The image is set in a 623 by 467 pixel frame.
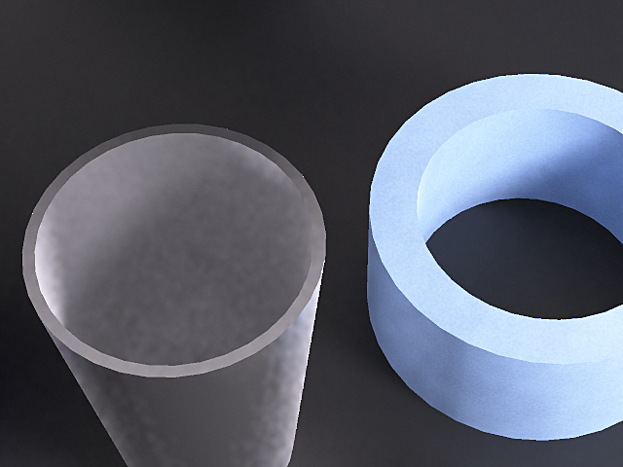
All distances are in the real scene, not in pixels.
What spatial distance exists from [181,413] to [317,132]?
6.95 inches

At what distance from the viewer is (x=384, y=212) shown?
40.9 cm

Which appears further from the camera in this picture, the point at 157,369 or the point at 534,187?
the point at 534,187

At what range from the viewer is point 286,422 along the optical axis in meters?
0.376

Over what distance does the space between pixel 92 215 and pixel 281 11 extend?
0.185 metres

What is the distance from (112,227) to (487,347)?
0.108 meters

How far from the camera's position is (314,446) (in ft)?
1.377

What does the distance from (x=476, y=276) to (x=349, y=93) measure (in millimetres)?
88

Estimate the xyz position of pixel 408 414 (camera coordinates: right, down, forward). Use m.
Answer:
(0.030, 0.056, 0.425)

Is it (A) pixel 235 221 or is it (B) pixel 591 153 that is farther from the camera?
(B) pixel 591 153

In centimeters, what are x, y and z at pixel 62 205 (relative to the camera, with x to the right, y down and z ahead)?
(-6.2, -0.7, 34.6)

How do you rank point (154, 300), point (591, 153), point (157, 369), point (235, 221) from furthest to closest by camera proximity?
1. point (591, 153)
2. point (154, 300)
3. point (235, 221)
4. point (157, 369)

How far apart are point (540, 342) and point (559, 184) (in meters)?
0.091

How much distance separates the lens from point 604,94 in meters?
0.432

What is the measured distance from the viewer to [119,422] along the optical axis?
35.1cm

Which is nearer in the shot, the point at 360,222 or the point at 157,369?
the point at 157,369

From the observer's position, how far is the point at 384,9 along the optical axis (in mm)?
519

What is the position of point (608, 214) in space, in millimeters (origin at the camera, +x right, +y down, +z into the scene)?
(98, -6, 456)

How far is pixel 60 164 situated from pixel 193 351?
0.097 metres

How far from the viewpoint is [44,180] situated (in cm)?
47.8

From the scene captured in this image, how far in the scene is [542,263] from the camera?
17.91 inches

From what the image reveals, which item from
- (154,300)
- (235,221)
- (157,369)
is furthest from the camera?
(154,300)

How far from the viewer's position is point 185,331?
1.362 ft
